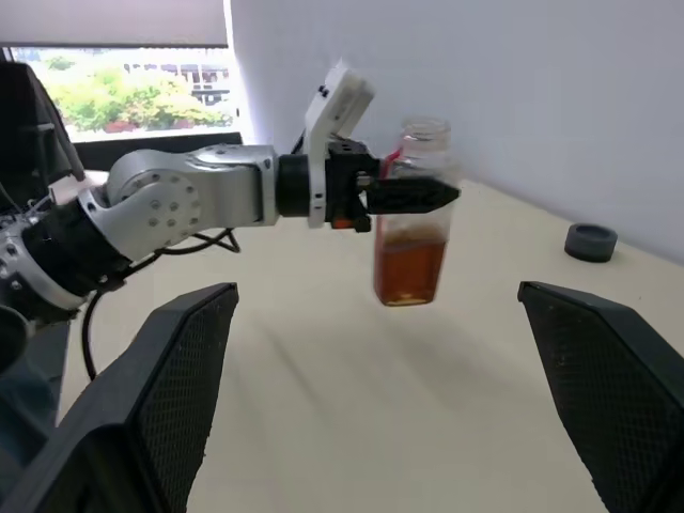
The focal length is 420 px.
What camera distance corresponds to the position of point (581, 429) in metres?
0.077

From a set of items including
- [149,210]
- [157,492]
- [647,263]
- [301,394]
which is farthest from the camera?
[647,263]

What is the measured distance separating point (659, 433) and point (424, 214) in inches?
11.13

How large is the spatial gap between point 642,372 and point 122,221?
11.14 inches

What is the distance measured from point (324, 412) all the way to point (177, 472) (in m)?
0.306

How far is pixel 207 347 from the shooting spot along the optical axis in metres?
0.081

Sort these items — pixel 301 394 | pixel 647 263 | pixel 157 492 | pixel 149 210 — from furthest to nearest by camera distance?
1. pixel 647 263
2. pixel 301 394
3. pixel 149 210
4. pixel 157 492

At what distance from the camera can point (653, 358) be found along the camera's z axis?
0.064 metres

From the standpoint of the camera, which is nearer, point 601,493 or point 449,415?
point 601,493

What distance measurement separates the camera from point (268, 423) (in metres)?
0.343

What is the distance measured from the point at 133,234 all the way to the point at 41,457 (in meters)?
0.249

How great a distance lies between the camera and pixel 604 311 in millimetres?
75

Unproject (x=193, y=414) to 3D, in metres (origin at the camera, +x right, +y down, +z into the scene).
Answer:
(-0.025, 0.028, 0.073)

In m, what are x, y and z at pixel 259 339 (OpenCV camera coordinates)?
(-0.079, 0.087, 0.436)

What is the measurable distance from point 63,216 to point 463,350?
1.198ft

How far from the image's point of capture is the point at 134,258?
11.22 inches

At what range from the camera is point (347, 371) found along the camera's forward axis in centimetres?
39.8

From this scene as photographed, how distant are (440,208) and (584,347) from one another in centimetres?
26.5

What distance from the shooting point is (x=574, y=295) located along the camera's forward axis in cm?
8.6

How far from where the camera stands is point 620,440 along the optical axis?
67 mm

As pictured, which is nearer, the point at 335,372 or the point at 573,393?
the point at 573,393

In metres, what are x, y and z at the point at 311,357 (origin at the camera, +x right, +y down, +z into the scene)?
(-0.024, 0.101, 0.414)

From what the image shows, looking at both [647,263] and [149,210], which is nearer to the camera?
[149,210]
